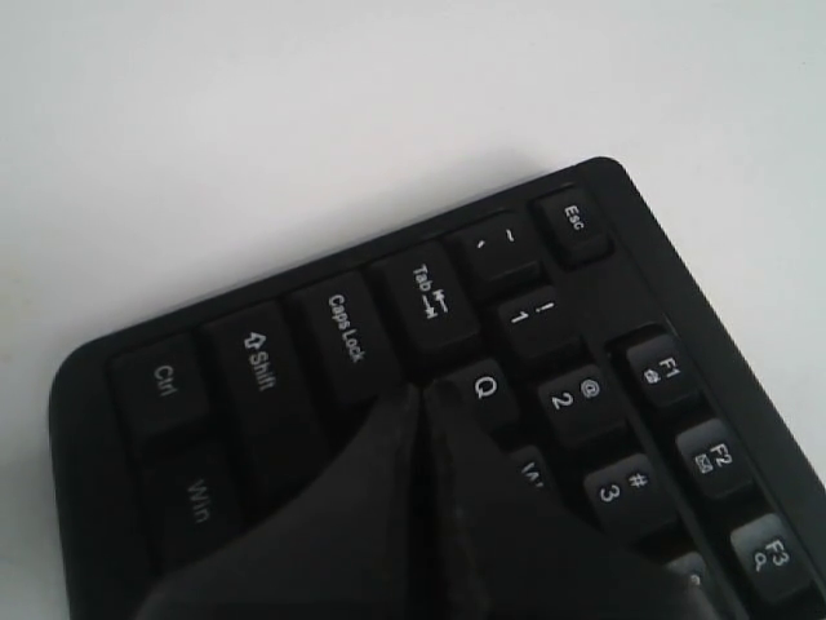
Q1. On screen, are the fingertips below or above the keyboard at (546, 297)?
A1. Below

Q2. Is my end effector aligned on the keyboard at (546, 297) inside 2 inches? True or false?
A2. True

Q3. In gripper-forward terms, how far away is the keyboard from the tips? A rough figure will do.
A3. About 1 inch

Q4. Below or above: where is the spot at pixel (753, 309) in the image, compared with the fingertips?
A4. Above

